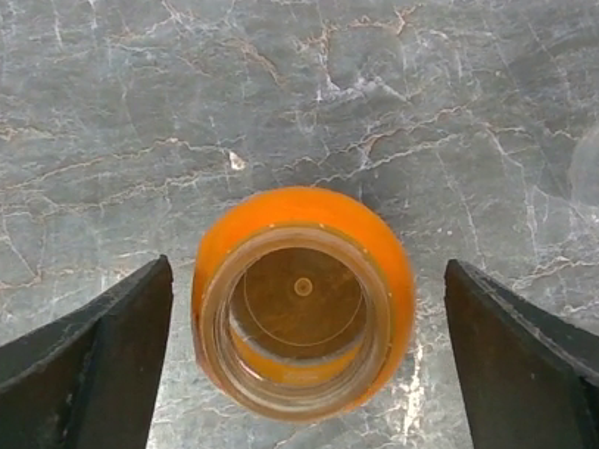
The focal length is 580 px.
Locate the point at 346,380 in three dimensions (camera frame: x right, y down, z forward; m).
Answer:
(0.012, 0.040, 0.150)

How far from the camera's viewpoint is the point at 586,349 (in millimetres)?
89

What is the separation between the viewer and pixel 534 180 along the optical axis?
225mm

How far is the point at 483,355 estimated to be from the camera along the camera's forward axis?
11.8 centimetres

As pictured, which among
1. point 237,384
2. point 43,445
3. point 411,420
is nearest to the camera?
point 43,445

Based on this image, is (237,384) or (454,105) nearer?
(237,384)

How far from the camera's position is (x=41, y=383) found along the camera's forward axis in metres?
0.08

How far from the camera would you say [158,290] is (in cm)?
13.8

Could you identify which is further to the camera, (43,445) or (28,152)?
(28,152)

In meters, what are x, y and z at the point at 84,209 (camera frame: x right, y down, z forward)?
(-0.084, -0.006, 0.228)

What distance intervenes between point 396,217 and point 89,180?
0.12m

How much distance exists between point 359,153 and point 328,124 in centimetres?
1.7

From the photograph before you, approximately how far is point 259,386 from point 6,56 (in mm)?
173

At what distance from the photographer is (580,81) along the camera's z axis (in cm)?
22.6

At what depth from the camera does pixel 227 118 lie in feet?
0.75

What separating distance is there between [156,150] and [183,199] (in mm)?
22

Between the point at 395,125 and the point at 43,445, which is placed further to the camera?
the point at 395,125

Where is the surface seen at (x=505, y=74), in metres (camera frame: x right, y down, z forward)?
(0.083, -0.061, 0.227)

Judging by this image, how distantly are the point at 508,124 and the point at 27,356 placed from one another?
19.5 cm

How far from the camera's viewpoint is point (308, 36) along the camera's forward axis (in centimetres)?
22.9

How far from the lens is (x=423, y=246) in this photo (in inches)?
8.84

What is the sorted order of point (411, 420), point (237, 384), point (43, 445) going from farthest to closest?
1. point (411, 420)
2. point (237, 384)
3. point (43, 445)

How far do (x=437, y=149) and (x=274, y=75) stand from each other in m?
0.07
